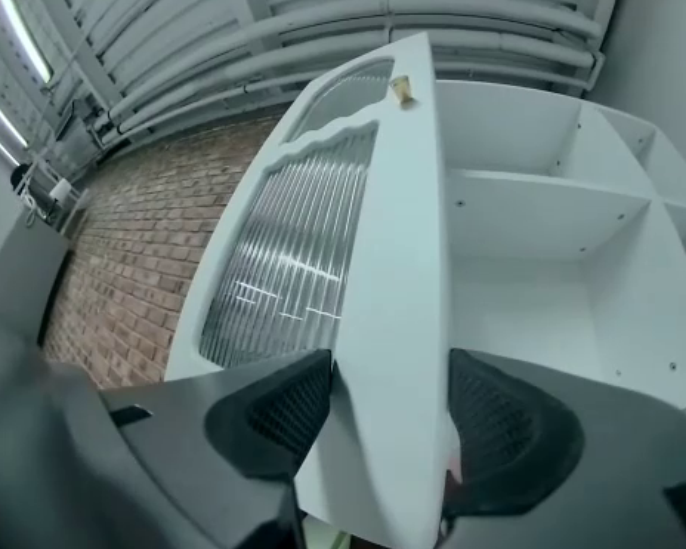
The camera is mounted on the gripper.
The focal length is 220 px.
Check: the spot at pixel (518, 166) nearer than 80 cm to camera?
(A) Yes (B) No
A

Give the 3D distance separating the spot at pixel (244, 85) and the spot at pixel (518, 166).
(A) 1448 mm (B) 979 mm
A

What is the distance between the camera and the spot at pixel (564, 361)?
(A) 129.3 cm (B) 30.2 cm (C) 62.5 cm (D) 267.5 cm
B

